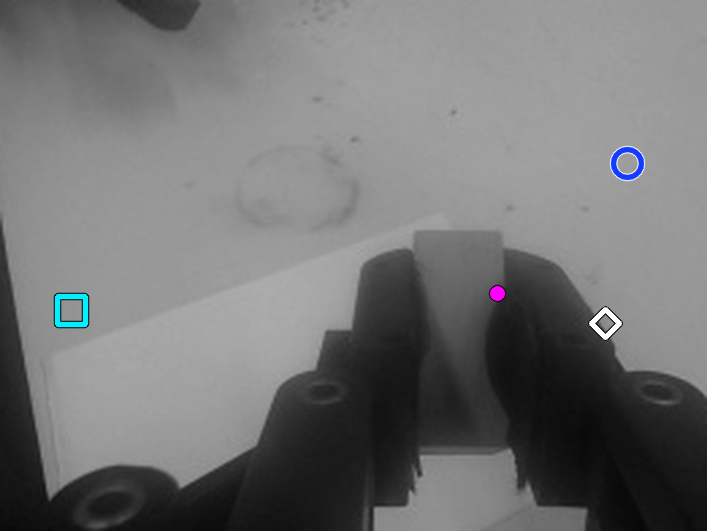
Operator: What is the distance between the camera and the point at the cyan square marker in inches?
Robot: Relative to the camera, the point at the cyan square marker sits at a depth of 8.2 inches.
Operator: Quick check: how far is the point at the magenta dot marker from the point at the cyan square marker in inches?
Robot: The segment joining the point at the magenta dot marker and the point at the cyan square marker has a length of 6.3 inches.
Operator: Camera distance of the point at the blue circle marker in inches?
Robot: The scene depth at the point at the blue circle marker is 9.9 inches.
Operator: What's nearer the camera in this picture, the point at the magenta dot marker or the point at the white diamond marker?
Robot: The point at the magenta dot marker and the point at the white diamond marker differ in depth, and the closer of them is the point at the magenta dot marker.
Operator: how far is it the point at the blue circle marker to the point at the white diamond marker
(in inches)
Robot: Going straight from the point at the blue circle marker to the point at the white diamond marker covers 3.4 inches.
